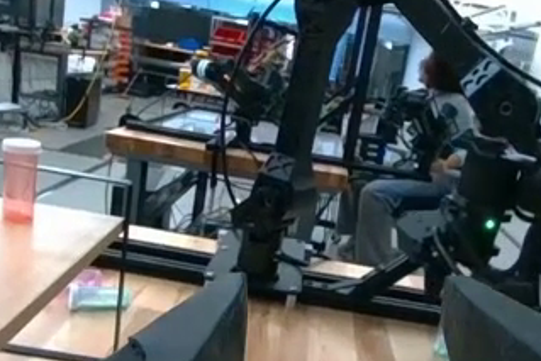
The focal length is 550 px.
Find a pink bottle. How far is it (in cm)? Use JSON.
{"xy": [21, 149], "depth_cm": 40.2}
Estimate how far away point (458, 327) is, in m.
0.097
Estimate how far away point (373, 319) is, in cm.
72.7
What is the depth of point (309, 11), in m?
0.645
